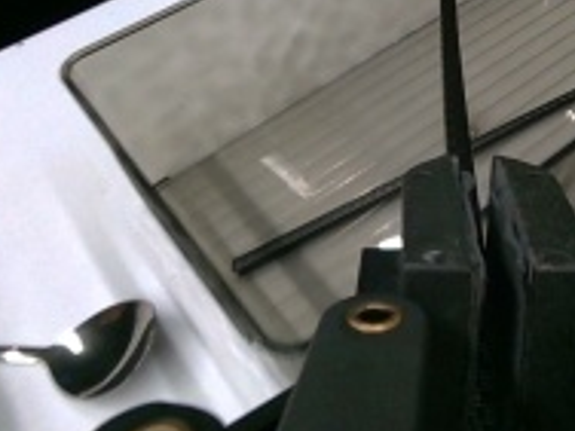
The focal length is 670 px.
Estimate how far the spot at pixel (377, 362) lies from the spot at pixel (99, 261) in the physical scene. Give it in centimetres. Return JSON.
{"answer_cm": 24.8}
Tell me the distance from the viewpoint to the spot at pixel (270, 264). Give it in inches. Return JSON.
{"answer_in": 10.7}
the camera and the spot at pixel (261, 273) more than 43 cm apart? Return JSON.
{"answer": false}
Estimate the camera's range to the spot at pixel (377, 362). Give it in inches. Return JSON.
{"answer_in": 2.4}
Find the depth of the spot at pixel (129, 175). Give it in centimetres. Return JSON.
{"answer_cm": 21.2}
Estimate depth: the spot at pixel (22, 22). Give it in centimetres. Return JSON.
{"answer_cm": 55.6}
